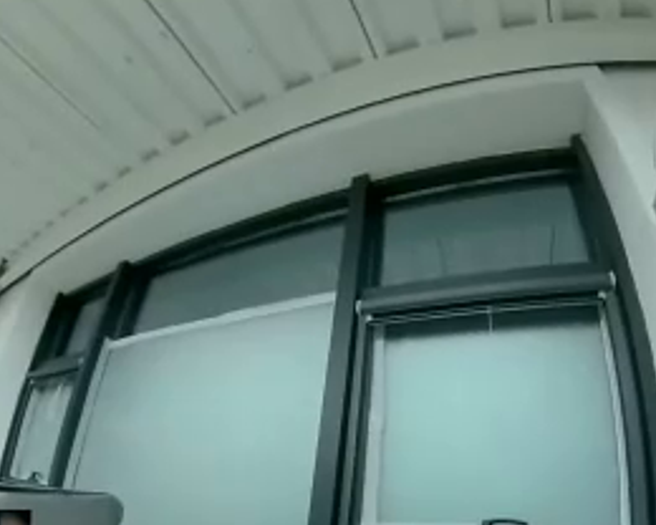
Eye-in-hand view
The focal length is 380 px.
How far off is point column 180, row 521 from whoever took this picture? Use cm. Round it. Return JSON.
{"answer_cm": 116}
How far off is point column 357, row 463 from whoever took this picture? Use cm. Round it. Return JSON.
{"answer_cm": 101}
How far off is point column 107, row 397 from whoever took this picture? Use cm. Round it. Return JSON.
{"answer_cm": 182}
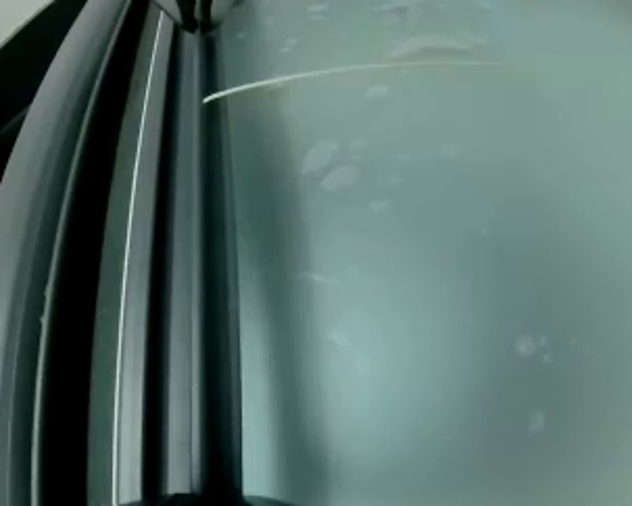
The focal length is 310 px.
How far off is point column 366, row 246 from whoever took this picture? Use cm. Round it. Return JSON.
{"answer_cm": 18}
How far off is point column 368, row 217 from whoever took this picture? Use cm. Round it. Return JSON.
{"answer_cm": 19}
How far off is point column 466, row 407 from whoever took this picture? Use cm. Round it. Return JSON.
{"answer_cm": 14}
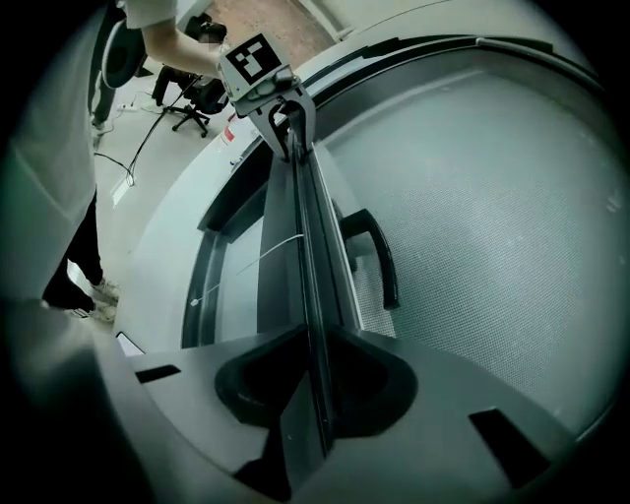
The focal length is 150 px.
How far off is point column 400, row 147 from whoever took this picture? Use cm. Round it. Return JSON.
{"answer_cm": 22}
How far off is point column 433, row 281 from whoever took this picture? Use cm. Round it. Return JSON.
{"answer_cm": 14}
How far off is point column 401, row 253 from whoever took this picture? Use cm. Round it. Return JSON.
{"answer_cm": 17}
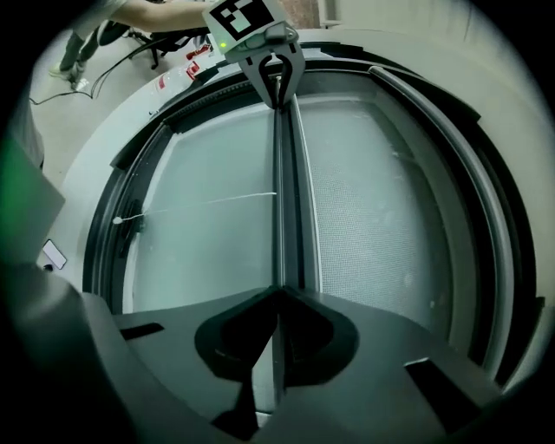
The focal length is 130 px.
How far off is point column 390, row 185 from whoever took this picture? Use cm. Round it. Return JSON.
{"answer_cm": 18}
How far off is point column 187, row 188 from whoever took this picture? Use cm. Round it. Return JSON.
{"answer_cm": 27}
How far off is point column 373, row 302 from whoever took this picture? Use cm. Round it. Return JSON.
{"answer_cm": 13}
